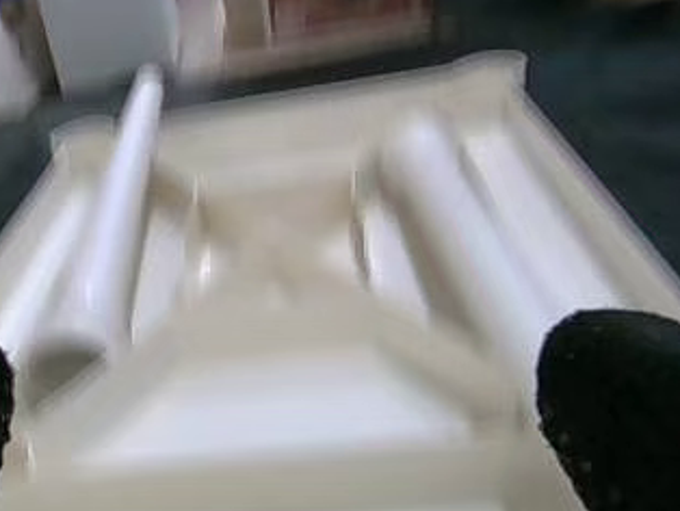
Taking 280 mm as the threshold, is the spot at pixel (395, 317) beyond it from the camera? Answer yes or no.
yes

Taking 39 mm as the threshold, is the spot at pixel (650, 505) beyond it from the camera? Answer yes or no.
yes

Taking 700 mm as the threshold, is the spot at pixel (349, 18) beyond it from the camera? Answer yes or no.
yes

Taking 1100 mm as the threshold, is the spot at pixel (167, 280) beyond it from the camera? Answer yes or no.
no

